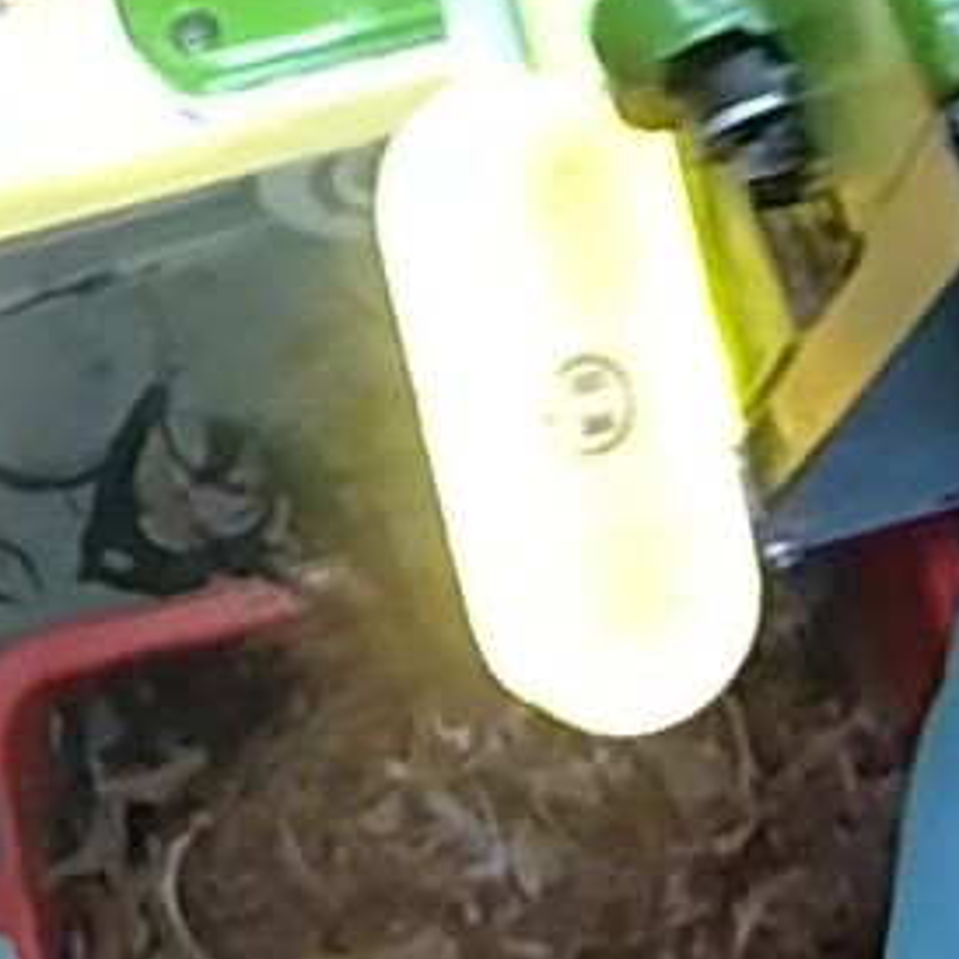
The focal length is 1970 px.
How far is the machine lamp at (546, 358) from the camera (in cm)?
23.0
